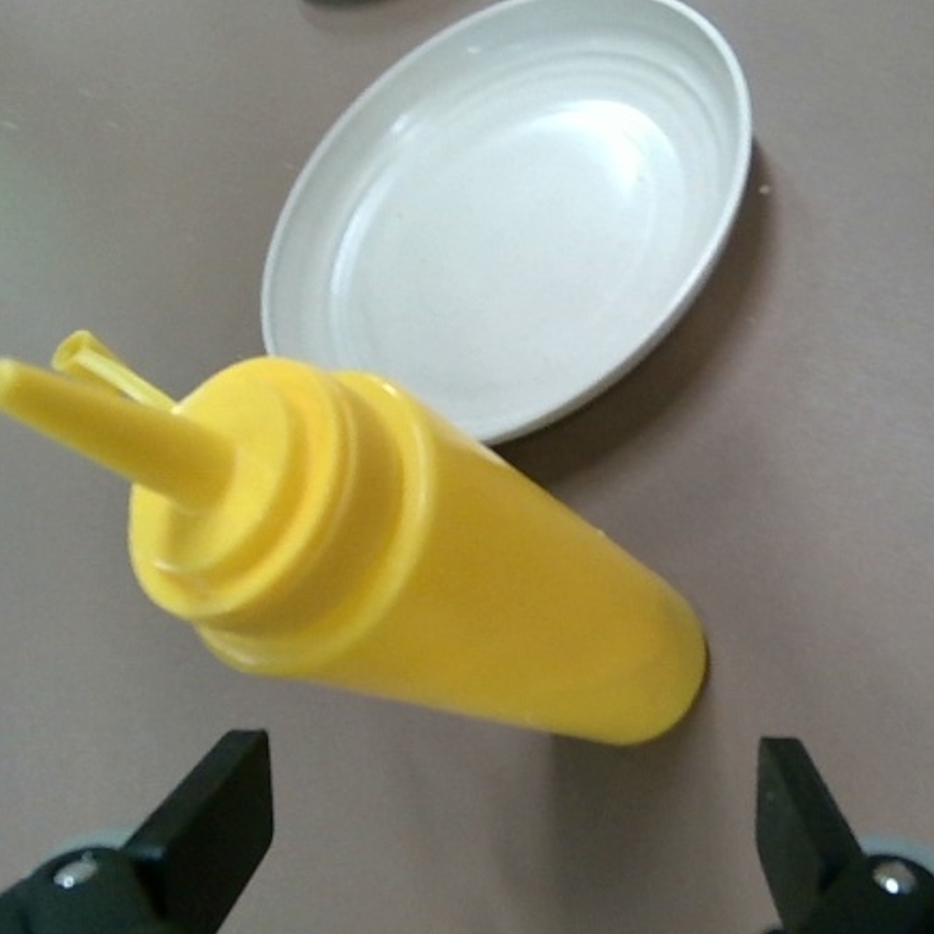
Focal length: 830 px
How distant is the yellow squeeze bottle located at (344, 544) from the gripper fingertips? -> about 78 mm
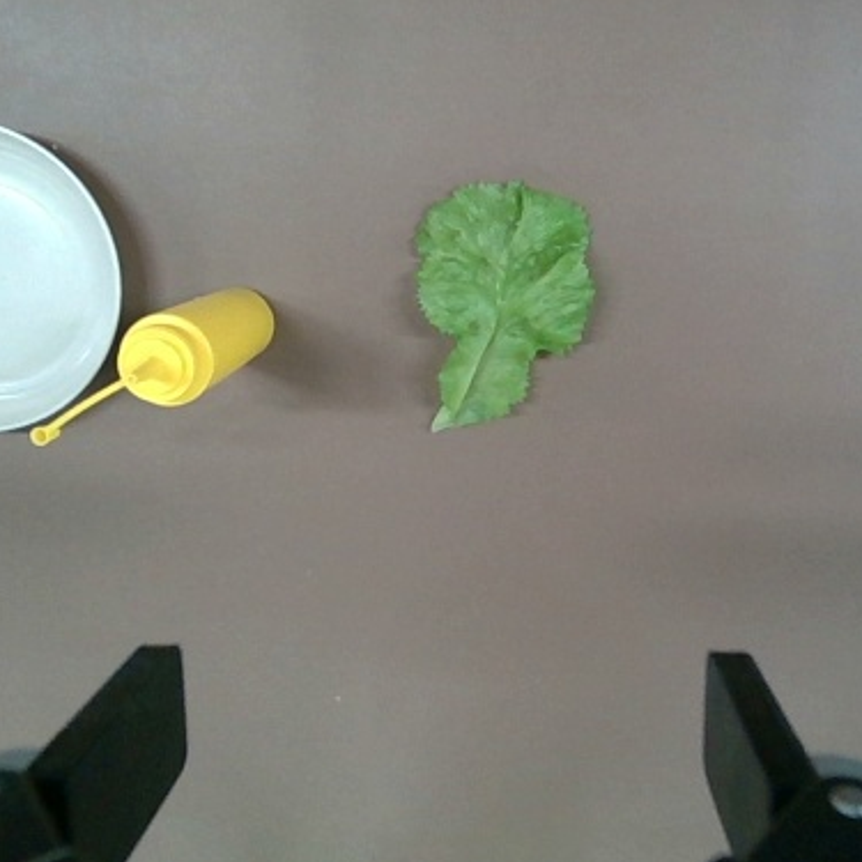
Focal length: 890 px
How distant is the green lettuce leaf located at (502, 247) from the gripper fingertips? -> about 414 mm
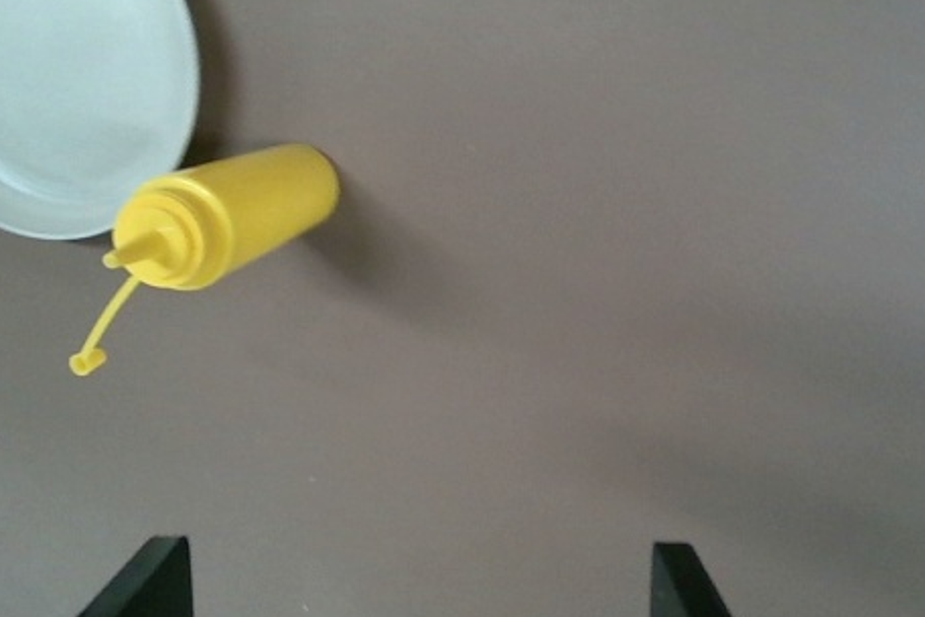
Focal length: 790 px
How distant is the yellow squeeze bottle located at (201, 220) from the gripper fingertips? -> about 186 mm
